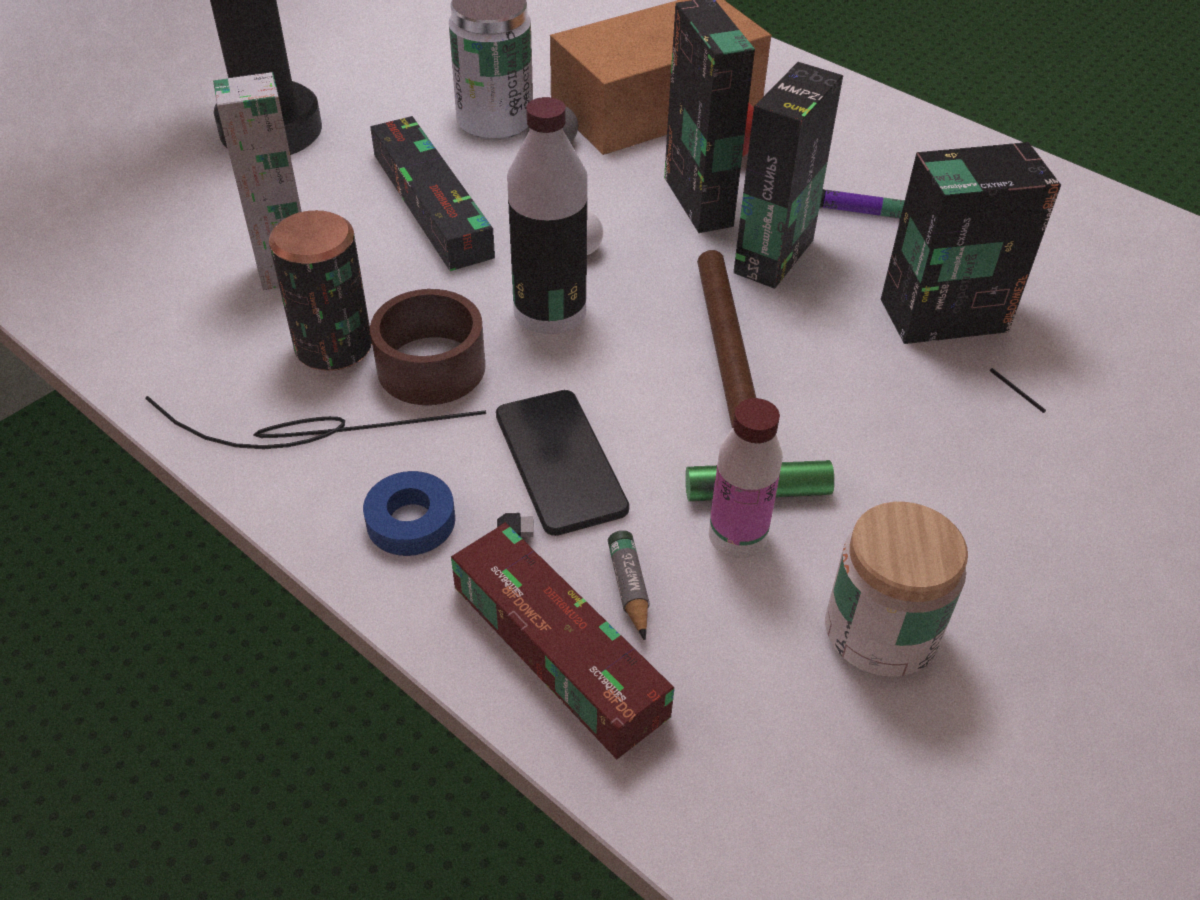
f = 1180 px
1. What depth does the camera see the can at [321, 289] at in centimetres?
93.2 centimeters.
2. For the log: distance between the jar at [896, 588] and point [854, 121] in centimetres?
Straight line: 70.5 centimeters.
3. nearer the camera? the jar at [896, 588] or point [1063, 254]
The jar at [896, 588], it seems.
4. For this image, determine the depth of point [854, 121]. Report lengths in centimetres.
That's 127.7 centimeters.
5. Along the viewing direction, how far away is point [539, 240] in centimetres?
96.2 centimeters, roughly.
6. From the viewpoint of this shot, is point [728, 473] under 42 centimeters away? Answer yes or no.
No.
